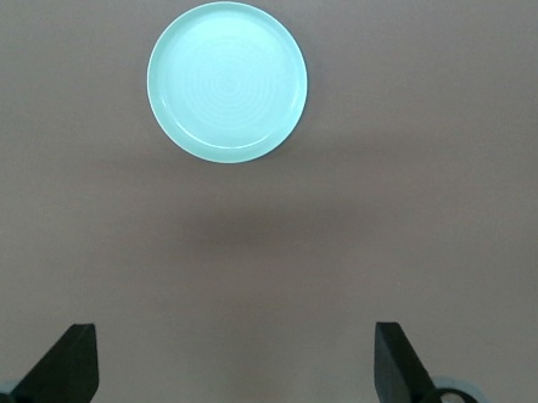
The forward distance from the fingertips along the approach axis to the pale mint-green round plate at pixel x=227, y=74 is 0.405 m.
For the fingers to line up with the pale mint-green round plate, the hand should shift 0.037 m left.
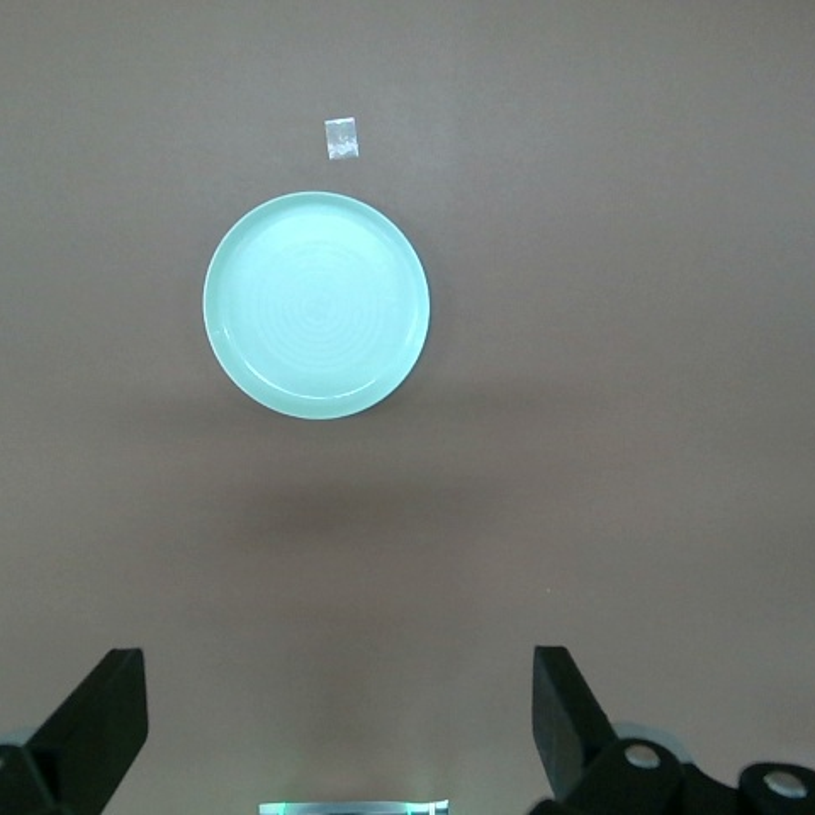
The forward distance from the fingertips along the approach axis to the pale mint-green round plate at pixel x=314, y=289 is 0.399 m.
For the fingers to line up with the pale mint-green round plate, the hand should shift 0.047 m left.
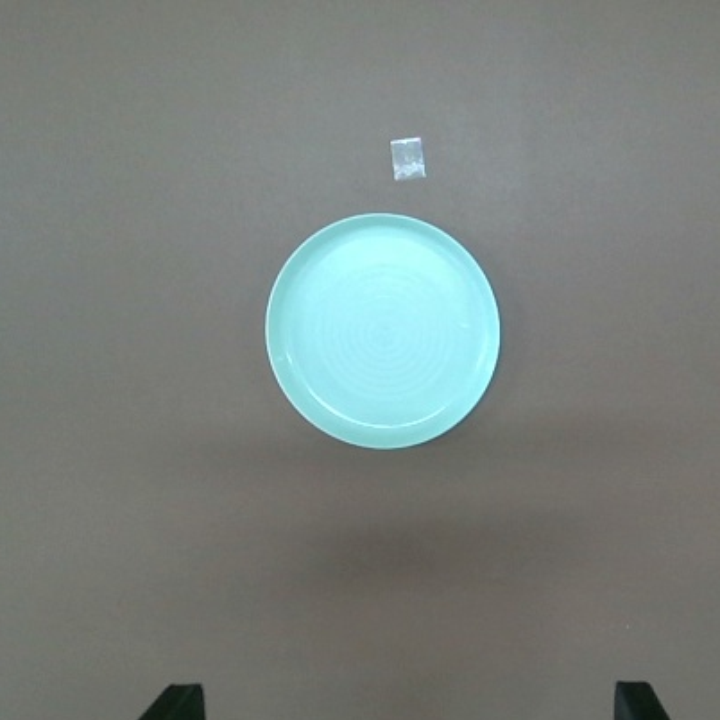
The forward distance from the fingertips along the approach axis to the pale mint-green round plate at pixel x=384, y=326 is 0.411 m.
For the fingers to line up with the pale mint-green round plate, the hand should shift 0.048 m left.
